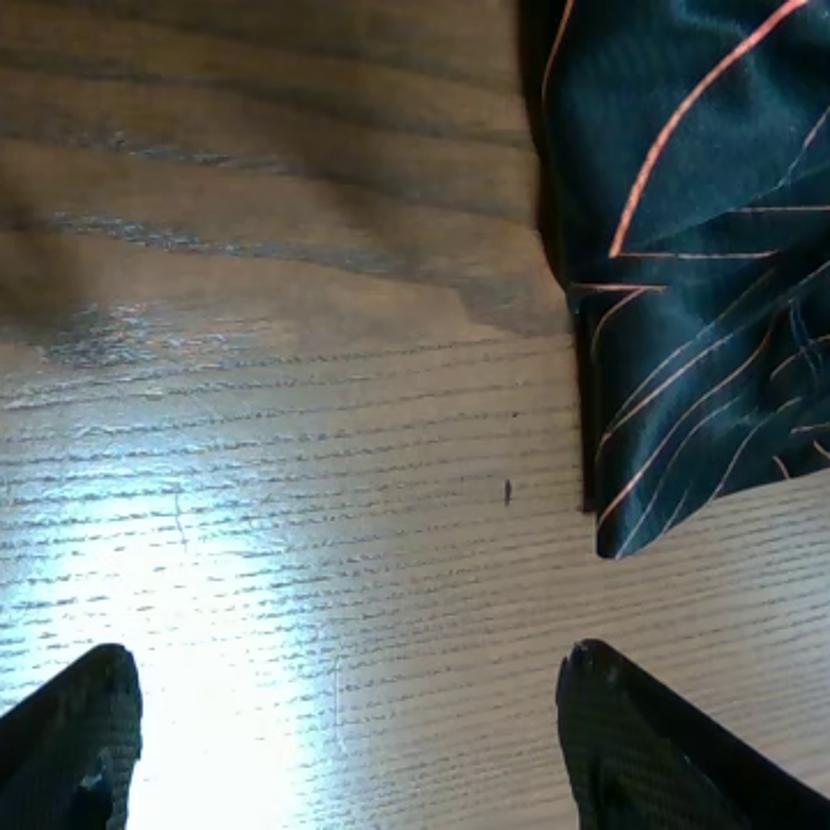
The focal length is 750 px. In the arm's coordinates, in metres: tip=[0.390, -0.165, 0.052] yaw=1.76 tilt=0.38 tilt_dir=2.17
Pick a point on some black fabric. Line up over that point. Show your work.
Black fabric: at (815, 151)
Going straight down, the gripper lands at: (243, 497)
Error right in the image ≈ 0.123 m
Error up in the image ≈ 0.068 m
Image right, in the arm's axes = (cos(yaw), sin(yaw)) = (cos(1.76), sin(1.76)) = (-0.188, 0.982)
Image up, in the arm's axes = (-sin(yaw), cos(yaw)) = (-0.982, -0.188)
Move = error right × image right + error up × image up = 0.123 × (-0.188, 0.982) + 0.068 × (-0.982, -0.188) = (-0.090, 0.108) m
New position = tip + move = (0.390, -0.165) + (-0.090, 0.108) = (0.300, -0.057) m
Length of the move = √((-0.090)² + 0.108²) = 0.141 m
Lined up to begin with (within 0.02 m)? 0.141 ≥ 0.02, so no
